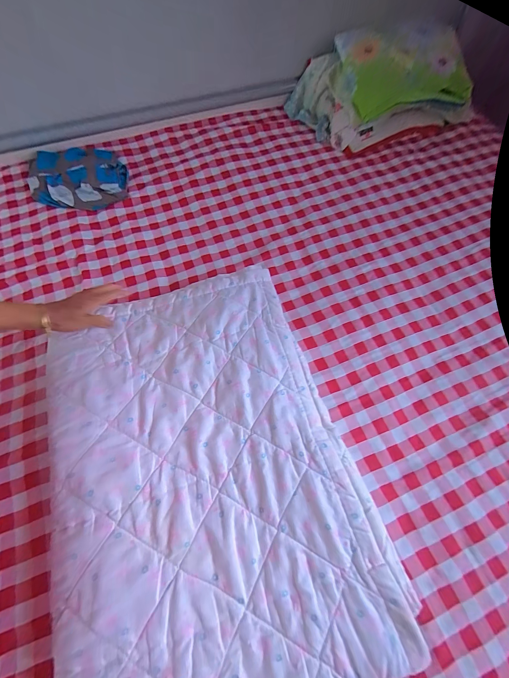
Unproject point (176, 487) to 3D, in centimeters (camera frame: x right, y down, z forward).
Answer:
(-11.9, 22.7, 40.1)

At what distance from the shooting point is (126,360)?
1.555 ft

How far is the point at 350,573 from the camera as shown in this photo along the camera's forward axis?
0.359 meters

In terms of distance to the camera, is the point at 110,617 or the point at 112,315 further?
the point at 112,315

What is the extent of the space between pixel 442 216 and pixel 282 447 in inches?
29.96

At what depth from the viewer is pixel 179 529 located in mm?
374

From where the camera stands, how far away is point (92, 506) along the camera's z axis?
37.4 centimetres

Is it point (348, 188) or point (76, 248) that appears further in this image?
point (348, 188)

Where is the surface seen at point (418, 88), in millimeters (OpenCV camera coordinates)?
(469, -716, 750)

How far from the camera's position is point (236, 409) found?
0.445 metres

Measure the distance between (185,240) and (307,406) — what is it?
527 millimetres

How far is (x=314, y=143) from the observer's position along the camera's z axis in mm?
820

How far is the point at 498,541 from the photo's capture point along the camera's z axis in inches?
17.43

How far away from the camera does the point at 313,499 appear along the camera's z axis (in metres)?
0.388

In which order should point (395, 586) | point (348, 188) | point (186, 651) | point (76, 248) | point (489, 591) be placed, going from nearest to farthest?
point (186, 651)
point (395, 586)
point (489, 591)
point (76, 248)
point (348, 188)

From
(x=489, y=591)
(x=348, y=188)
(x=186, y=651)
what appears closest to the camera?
(x=186, y=651)

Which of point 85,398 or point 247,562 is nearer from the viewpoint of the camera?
point 247,562

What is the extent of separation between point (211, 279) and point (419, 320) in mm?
483

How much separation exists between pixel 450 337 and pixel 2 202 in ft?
3.931

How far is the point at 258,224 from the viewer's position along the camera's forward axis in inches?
28.06

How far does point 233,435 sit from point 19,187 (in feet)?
2.962

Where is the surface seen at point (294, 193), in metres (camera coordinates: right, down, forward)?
(0.115, -0.415, 0.751)

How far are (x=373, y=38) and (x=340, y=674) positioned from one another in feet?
4.282
